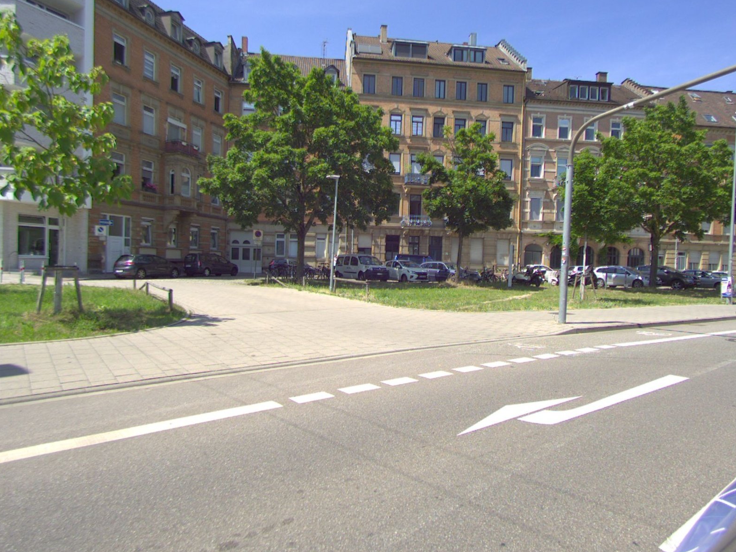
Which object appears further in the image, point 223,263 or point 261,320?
point 223,263

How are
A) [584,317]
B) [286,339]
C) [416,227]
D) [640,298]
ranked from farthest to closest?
[416,227] > [640,298] > [584,317] > [286,339]

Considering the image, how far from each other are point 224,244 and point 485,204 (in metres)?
23.8

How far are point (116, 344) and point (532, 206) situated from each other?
4093 centimetres

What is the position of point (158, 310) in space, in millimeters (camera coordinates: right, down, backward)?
(-5103, 811, -11203)

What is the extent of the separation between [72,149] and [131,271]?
18.0m

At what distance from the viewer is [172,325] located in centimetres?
974

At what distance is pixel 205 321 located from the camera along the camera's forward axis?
10286mm

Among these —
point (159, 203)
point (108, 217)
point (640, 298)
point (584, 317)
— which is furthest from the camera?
point (159, 203)

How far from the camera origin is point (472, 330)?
11.0 metres

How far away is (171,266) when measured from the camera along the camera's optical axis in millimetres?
28255

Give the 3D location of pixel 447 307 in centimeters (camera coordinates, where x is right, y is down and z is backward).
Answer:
(259, 100, -1517)

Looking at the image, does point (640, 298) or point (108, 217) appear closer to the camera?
point (640, 298)

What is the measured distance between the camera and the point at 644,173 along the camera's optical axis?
2481 cm

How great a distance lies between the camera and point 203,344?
7.95 m

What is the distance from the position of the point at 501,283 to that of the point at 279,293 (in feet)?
48.9

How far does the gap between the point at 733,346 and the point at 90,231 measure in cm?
3015

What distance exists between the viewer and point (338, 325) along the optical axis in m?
10.4

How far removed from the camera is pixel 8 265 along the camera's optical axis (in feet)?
80.5

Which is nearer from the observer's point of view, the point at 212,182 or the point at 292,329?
the point at 292,329

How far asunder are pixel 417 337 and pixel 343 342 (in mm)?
1714

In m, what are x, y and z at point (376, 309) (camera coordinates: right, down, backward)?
(0.24, 0.94, -13.58)

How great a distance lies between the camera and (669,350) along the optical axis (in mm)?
9077
